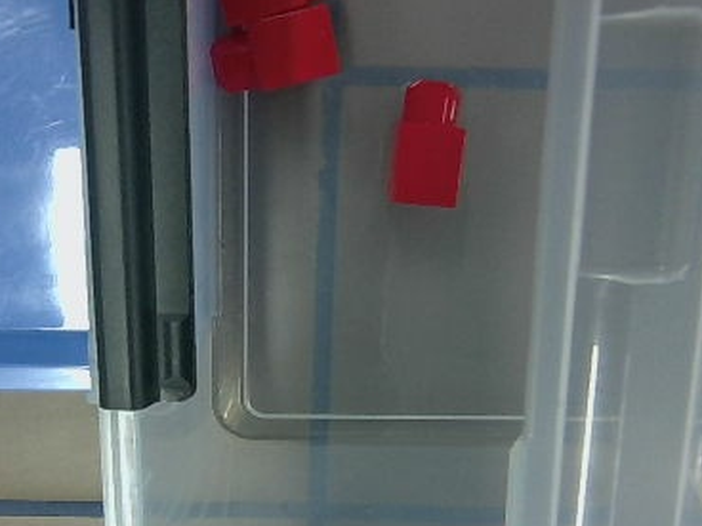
Operator: What's the camera depth reading for the point at (x=33, y=450)? In centimeters, please. No need to be exact.
Robot: It's 47 centimetres away.
Operator: How far into the scene is the point at (x=67, y=364), counting from the camera? In centimeters, please. No need to be exact.
Robot: I'd say 44 centimetres.
Operator: What depth would a depth sensor at the camera report for the point at (x=477, y=321)? In centimeters, please. No need to be exact.
Robot: Approximately 48 centimetres.
Operator: Any idea how far the point at (x=477, y=321) is from the point at (x=479, y=206)? In centimeters, please. No need to be exact.
Robot: Straight line: 6 centimetres.
